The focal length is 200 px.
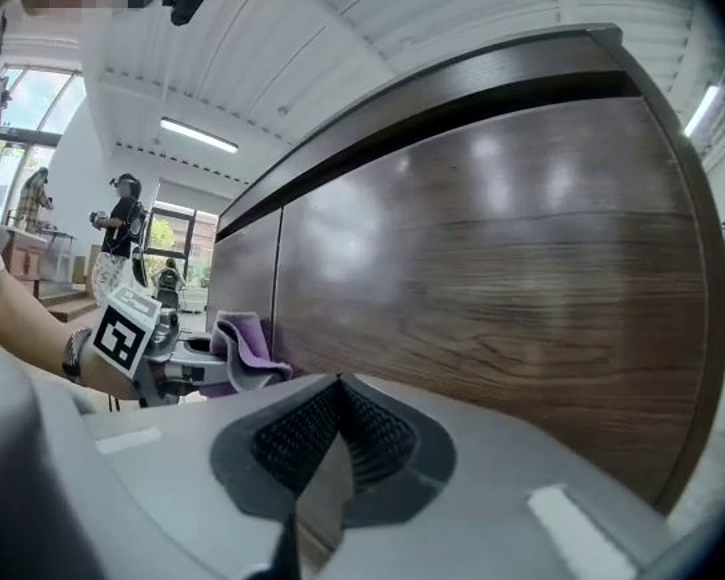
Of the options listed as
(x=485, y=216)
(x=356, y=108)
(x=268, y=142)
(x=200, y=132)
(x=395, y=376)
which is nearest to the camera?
(x=485, y=216)

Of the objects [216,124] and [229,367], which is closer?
[229,367]

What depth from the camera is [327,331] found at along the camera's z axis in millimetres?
181

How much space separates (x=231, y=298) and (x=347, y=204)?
311mm

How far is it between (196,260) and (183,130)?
263.3cm

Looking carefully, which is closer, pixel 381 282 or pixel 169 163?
pixel 381 282

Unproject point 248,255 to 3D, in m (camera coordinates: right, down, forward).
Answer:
(-0.192, -0.058, 0.307)

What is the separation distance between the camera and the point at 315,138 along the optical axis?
0.694 ft

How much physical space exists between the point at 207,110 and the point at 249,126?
648 millimetres

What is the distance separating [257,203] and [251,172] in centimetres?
436.1

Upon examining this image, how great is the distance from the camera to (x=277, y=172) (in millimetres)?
262

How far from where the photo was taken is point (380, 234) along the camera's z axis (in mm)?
152

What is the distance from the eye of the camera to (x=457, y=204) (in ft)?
0.38

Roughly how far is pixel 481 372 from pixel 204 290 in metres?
4.56

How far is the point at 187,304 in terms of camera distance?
9.285ft

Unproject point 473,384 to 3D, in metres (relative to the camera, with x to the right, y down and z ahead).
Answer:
(0.065, 0.055, 0.106)

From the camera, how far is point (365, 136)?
15.9 centimetres

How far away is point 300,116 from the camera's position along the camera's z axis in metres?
2.11

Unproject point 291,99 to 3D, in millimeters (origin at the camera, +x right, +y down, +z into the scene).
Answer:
(-827, -2353, 1796)

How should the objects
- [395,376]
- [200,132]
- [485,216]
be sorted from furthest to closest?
[200,132]
[395,376]
[485,216]

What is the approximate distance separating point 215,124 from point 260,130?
2.185ft

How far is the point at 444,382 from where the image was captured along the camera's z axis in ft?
0.38

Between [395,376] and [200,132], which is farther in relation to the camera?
[200,132]
